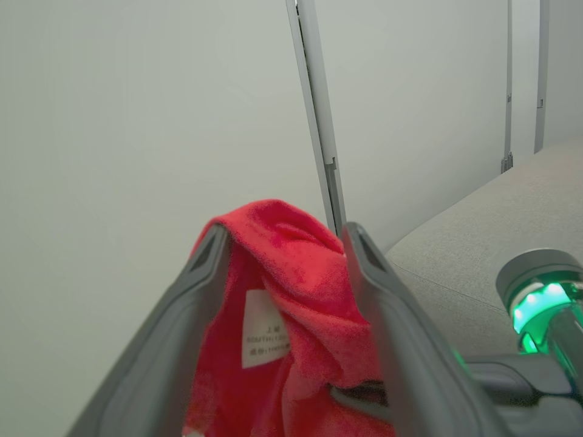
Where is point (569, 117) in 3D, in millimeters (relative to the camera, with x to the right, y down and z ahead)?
(1176, -427, 1181)

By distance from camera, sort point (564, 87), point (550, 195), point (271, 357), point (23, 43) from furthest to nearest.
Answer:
point (564, 87) > point (550, 195) > point (23, 43) > point (271, 357)

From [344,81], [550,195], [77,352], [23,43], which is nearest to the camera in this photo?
[23,43]

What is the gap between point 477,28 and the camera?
1.06 metres

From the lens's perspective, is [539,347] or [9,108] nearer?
[539,347]

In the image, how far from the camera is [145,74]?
50.8 centimetres

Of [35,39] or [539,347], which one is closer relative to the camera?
[539,347]

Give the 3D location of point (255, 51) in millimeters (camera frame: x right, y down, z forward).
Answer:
(-76, -352, 611)

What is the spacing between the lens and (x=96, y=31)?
0.45 m

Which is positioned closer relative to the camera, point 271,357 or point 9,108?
point 271,357

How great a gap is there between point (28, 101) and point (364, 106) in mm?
729

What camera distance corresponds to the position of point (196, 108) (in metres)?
0.57

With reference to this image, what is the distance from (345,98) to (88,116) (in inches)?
22.96

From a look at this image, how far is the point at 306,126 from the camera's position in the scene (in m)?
0.73

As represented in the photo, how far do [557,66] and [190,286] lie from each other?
166.8 centimetres

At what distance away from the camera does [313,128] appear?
74.3cm

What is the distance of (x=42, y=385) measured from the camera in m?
0.52

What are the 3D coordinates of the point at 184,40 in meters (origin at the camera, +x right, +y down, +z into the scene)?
(-0.195, -0.326, 0.531)

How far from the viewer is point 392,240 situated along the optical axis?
1.04 m

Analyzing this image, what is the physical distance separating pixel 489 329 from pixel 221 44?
0.68 m

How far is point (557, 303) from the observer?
124 millimetres

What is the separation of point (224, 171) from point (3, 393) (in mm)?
542

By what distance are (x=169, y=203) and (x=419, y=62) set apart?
863 mm
